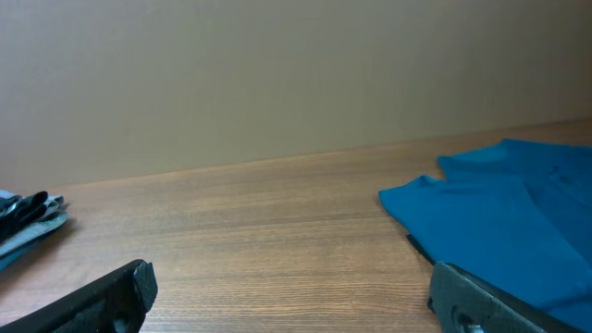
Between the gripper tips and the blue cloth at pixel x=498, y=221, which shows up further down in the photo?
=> the gripper tips
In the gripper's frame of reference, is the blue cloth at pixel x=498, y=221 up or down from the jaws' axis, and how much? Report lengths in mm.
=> down 129 millimetres
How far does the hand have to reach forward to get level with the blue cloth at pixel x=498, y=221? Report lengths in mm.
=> 214 millimetres
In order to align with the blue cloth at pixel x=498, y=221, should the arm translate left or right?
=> right
